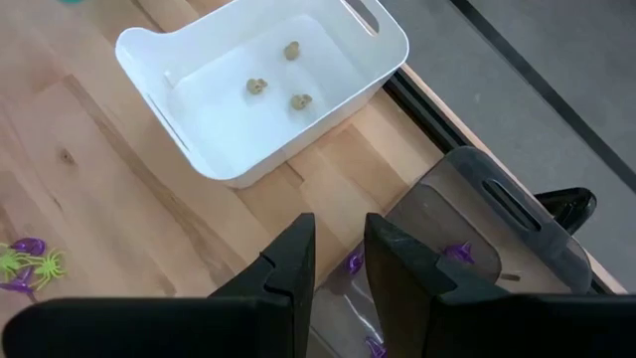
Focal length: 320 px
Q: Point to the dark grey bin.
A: (467, 239)
